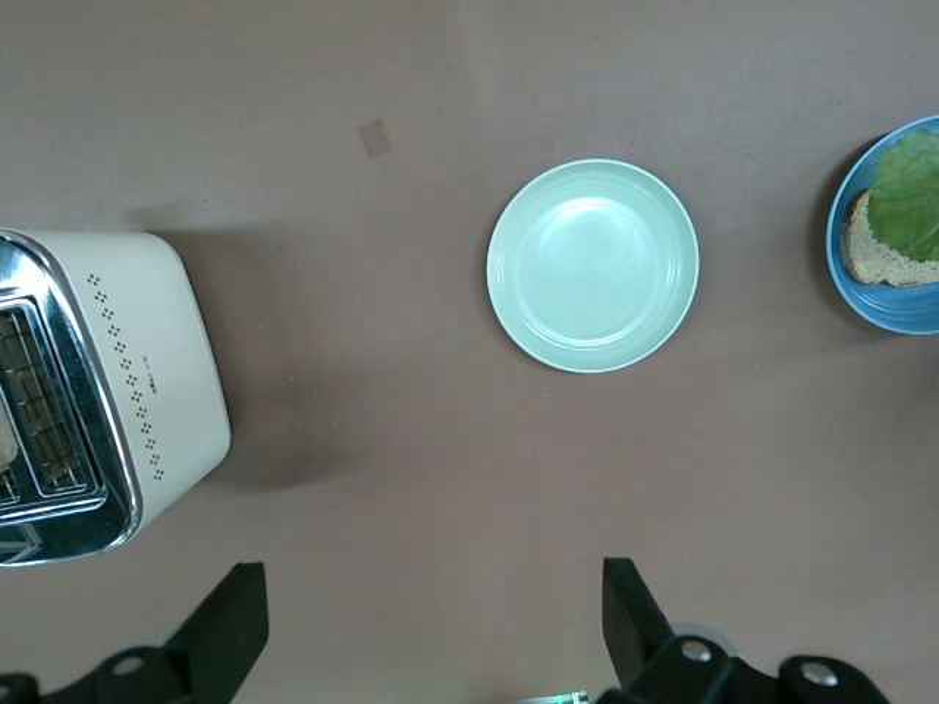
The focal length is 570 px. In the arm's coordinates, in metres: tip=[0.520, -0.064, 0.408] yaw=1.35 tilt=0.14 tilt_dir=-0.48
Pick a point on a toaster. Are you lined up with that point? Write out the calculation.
Toaster: pixel (115, 418)
Where the gripper would land: (477, 329)
Gap right in the picture ≈ -0.260 m
Gap up in the picture ≈ -0.032 m
Picture right, in the arm's axes = (cos(yaw), sin(yaw)) = (cos(1.35), sin(1.35)) = (0.219, 0.976)
Picture up, in the arm's axes = (-sin(yaw), cos(yaw)) = (-0.976, 0.219)
Move = gap right × picture right + gap up × picture up = -0.260 × (0.219, 0.976) + (-0.032) × (-0.976, 0.219) = (-0.026, -0.261) m
Goal = tip + move = (0.520, -0.064) + (-0.026, -0.261) = (0.494, -0.325) m
Distance to move = √((-0.026)² + (-0.261)²) = 0.262 m
Lined up (within 0.02 m)? 0.262 ≥ 0.02, so no
